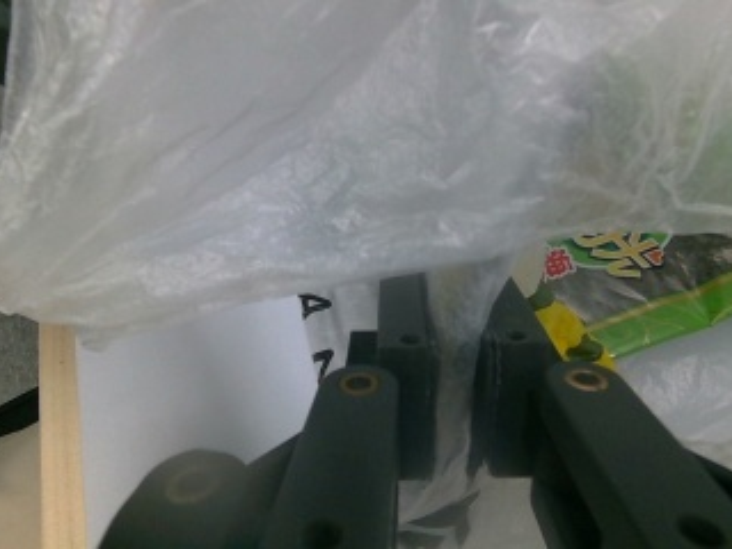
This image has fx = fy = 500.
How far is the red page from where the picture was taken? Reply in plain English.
This photo doesn't show any red page.
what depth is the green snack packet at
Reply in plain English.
The depth is 14.7 cm.
